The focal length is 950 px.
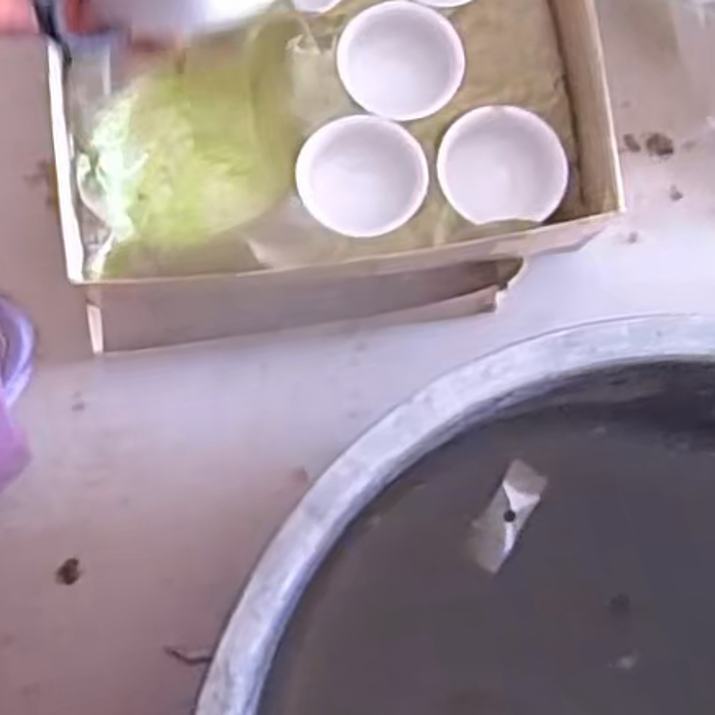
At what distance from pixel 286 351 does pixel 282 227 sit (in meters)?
0.075

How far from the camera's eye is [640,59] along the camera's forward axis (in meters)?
0.549

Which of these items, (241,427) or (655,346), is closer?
(655,346)

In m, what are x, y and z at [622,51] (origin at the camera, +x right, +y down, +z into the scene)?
(0.155, -0.180, 0.551)

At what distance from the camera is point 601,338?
38.5 cm

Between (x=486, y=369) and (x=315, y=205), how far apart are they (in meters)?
0.145

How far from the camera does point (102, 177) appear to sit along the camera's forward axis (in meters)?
0.462

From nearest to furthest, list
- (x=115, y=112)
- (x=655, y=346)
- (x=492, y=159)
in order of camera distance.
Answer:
(x=655, y=346) → (x=115, y=112) → (x=492, y=159)

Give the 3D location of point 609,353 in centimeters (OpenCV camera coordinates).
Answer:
(9.8, -0.3, 38.6)

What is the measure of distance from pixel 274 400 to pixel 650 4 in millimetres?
311

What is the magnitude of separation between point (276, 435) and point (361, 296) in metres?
0.085

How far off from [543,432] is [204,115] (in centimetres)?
24.5

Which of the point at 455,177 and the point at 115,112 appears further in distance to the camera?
the point at 455,177

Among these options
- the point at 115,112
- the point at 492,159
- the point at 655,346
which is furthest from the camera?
the point at 492,159

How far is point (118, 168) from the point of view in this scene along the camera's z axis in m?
0.475

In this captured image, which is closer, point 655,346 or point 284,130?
point 655,346

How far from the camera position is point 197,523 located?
49.7cm

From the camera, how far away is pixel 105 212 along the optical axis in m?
0.460

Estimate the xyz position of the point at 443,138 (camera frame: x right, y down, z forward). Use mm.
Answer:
(44, -114, 486)

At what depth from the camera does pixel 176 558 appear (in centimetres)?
49.4

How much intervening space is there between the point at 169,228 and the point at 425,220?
0.446ft

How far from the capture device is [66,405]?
494mm

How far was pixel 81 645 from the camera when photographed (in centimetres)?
49.0
